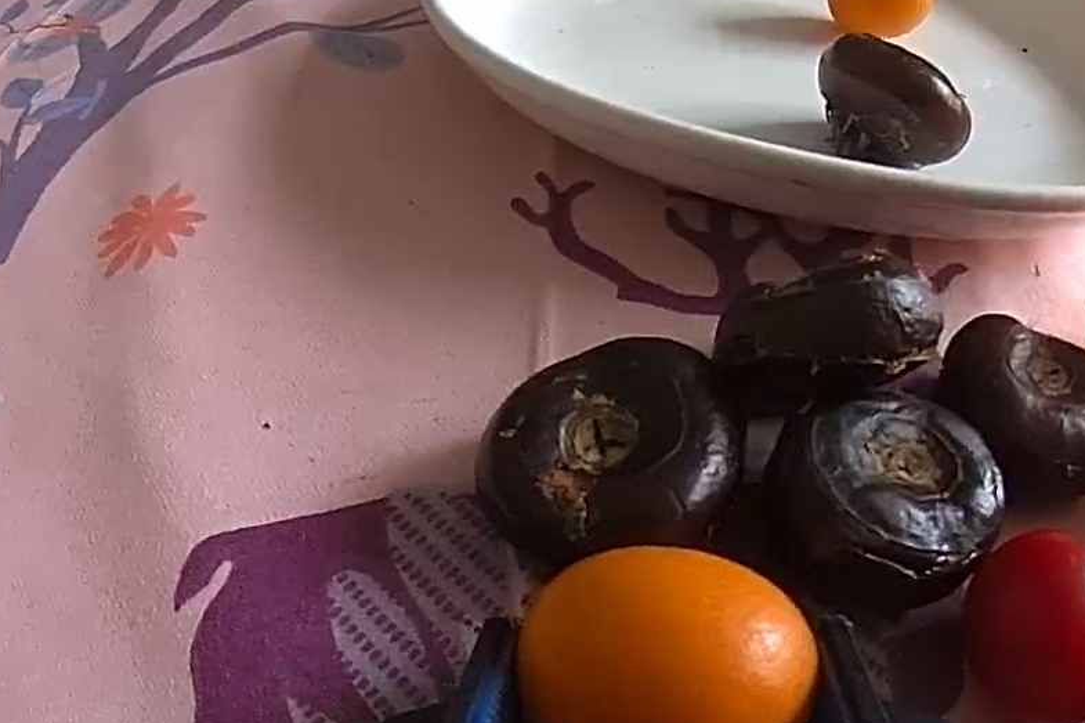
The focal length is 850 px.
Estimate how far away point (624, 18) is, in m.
0.267
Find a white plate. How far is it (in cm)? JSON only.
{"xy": [654, 20], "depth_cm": 26.8}
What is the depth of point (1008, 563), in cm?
12.5
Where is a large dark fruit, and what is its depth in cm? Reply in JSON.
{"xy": [622, 444], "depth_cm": 13.7}
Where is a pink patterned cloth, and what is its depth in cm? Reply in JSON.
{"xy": [24, 476], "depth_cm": 14.0}
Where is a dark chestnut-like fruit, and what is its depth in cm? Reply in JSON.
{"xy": [883, 494], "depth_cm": 13.1}
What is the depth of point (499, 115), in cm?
22.9
